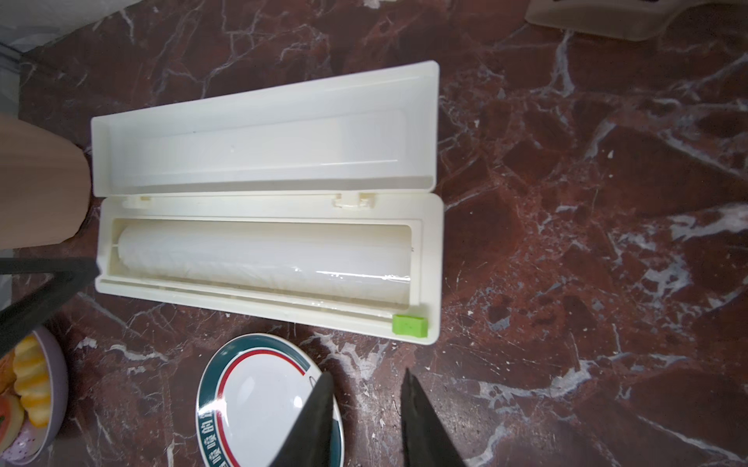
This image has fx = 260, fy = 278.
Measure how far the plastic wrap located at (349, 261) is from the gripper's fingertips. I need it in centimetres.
10.0
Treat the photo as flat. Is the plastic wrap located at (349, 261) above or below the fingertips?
above
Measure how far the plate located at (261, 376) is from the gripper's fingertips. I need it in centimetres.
24.7
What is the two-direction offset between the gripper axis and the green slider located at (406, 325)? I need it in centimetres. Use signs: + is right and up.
2.5, -3.3
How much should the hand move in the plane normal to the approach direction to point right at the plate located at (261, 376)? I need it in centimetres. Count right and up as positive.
-11.7, -17.3
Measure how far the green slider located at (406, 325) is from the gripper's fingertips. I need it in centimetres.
7.4
